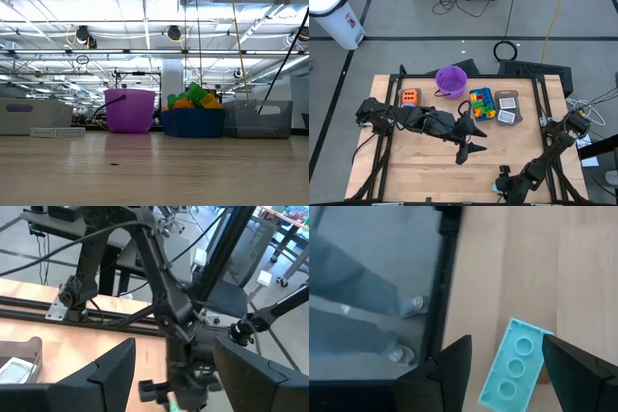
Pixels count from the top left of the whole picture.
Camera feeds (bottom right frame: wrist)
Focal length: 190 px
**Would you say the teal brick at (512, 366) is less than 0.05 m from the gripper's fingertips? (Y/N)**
Y

